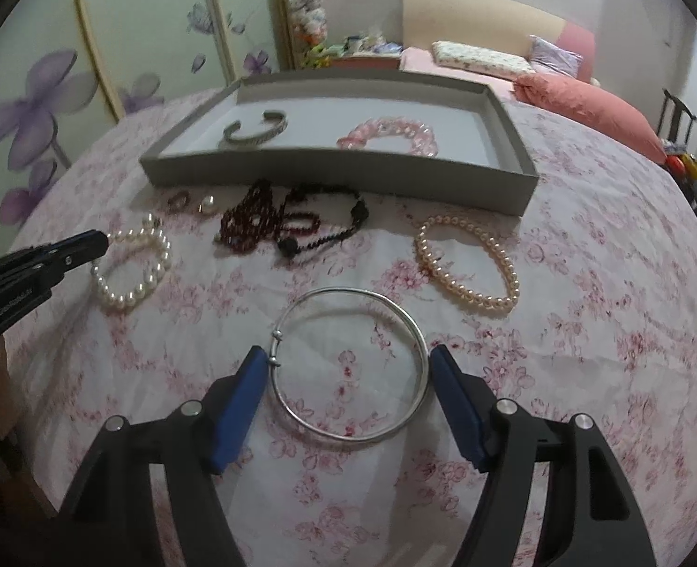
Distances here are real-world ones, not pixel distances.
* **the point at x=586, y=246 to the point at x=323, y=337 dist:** 19 cm
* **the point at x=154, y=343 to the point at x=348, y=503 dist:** 13 cm
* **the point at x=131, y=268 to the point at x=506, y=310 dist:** 24 cm
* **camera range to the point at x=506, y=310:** 13 cm
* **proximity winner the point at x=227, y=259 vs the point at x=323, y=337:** the point at x=323, y=337
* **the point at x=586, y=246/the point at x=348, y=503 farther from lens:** the point at x=586, y=246
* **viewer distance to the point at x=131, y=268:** 17 cm
